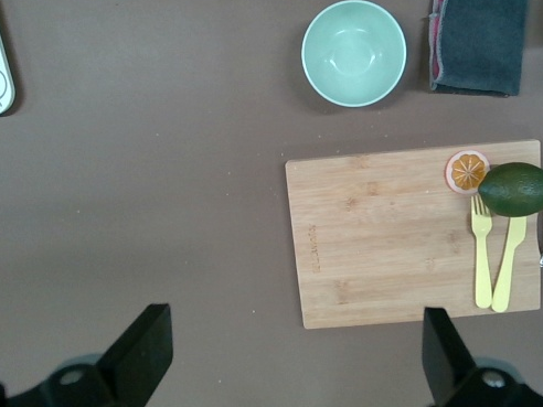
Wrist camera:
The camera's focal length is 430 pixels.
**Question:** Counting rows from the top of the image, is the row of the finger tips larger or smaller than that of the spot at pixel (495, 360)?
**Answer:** Smaller

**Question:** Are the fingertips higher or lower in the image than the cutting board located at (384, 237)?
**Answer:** Lower

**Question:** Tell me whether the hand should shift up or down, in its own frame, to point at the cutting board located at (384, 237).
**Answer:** Down

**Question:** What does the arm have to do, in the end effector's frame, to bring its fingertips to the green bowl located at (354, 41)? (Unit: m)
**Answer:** 0.046 m to the right, 0.165 m up and 0.382 m forward

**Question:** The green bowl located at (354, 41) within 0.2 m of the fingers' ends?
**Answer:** Nope

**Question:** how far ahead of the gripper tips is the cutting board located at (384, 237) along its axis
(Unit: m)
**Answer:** Roughly 0.398 m

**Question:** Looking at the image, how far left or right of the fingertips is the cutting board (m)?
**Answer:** 0.088 m to the right

